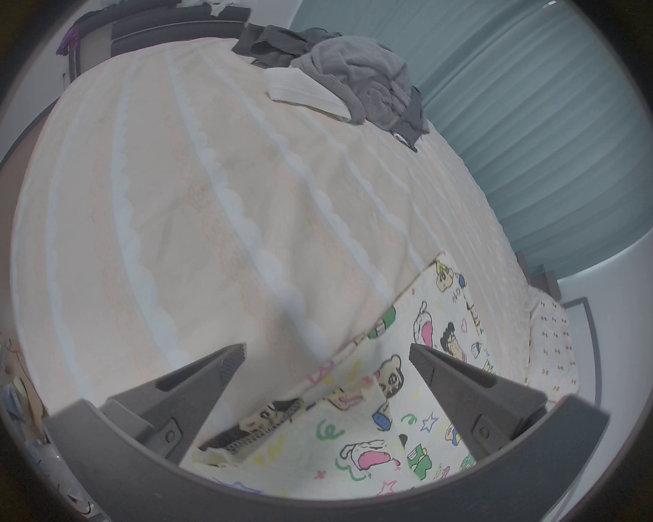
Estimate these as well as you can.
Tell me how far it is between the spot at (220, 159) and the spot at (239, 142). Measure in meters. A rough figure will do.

Best guess: 0.03 meters.

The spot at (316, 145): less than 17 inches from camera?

yes

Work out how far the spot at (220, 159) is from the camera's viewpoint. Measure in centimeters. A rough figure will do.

About 13 centimeters.

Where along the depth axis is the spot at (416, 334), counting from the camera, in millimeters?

Roughly 152 millimeters.

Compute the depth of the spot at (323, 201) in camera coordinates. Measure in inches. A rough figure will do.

About 6 inches.

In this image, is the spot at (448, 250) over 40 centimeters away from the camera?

no

